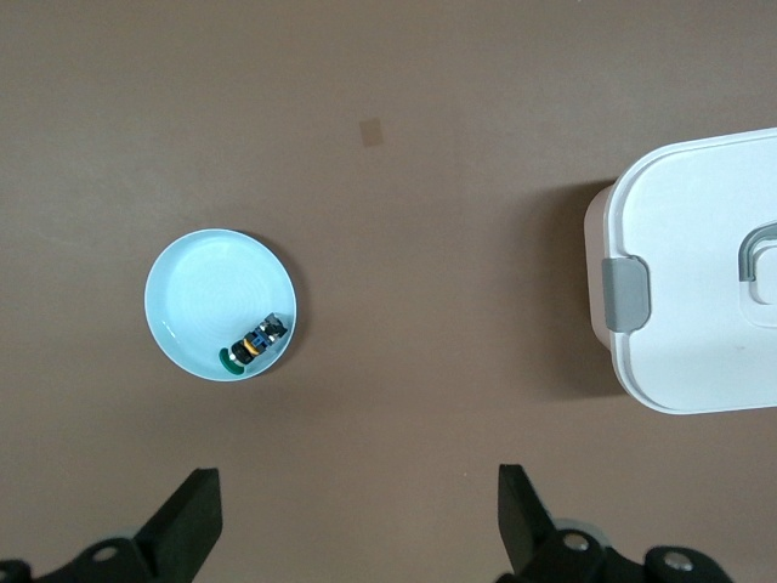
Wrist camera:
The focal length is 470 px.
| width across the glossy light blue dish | 0.185 metres |
